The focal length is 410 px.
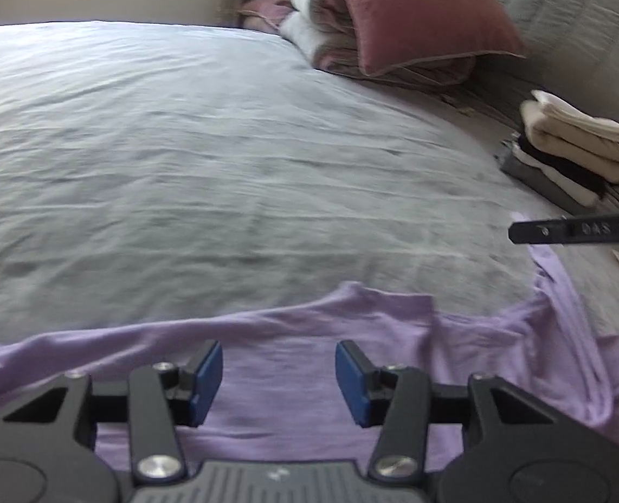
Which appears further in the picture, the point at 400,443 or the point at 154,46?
the point at 154,46

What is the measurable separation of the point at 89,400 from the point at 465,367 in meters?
0.223

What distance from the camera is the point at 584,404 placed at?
230 millimetres

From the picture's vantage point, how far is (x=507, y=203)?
1.741 ft

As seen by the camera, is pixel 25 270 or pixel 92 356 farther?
pixel 25 270

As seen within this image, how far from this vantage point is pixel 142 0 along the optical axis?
1.930 metres

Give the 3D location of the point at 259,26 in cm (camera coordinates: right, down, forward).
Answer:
(-24.2, -117.0, 187.0)

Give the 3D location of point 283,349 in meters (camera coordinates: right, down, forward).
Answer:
(-0.013, 0.053, 0.213)

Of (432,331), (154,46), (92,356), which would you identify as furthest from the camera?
(154,46)

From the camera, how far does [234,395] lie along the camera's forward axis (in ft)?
0.591

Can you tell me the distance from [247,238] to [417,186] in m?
0.264

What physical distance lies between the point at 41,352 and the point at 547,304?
351mm

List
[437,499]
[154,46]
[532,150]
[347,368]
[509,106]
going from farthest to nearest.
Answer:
[509,106]
[154,46]
[532,150]
[347,368]
[437,499]

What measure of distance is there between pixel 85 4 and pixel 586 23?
8.061ft

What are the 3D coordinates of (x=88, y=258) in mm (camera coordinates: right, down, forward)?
(-143, 5, 235)

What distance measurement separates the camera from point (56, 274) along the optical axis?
0.215m

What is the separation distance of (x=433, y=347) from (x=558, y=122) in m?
0.504

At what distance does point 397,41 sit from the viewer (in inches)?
32.54

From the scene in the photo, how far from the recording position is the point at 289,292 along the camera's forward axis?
0.263 meters

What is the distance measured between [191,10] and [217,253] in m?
2.419

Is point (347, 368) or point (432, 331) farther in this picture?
point (432, 331)

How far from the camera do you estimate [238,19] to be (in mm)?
2088

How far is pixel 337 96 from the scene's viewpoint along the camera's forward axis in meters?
0.741
